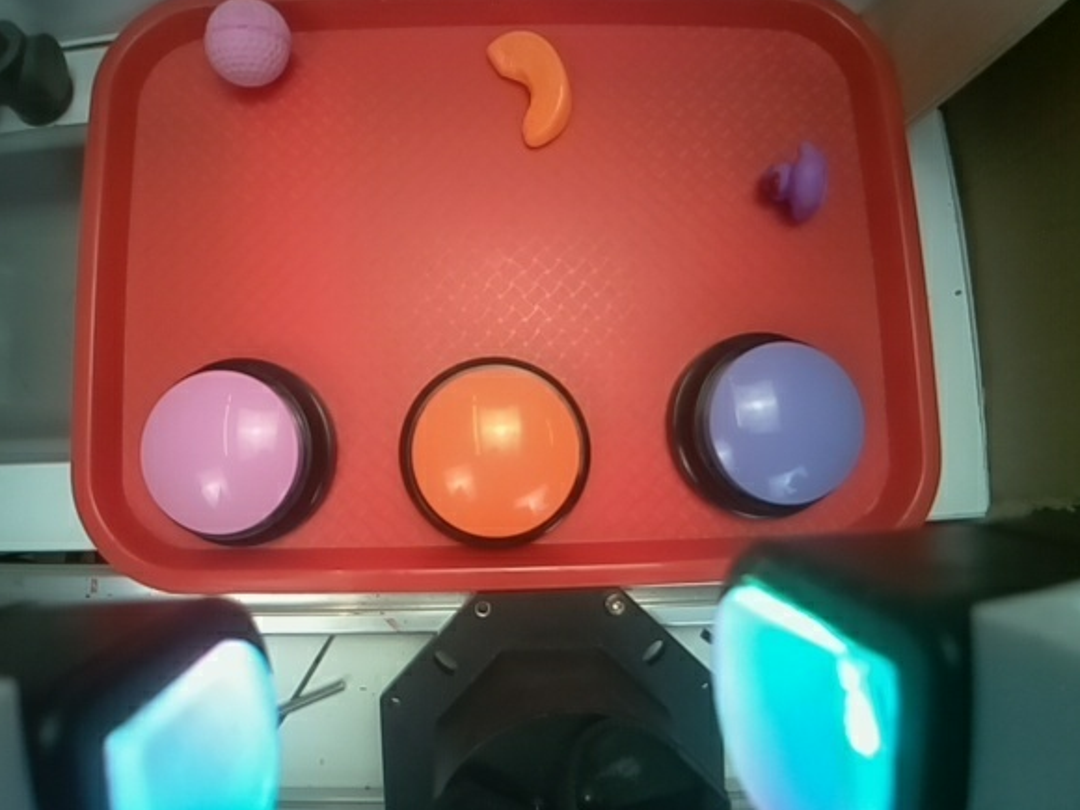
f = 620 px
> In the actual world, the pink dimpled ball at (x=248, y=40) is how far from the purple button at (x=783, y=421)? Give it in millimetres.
308 mm
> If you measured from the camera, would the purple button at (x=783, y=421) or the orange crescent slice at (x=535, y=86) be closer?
The purple button
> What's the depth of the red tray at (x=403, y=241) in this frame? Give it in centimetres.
30 cm
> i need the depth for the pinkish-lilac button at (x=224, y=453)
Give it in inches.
10 in
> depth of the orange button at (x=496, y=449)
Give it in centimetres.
26 cm
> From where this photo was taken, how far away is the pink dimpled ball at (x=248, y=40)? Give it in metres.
0.29 m
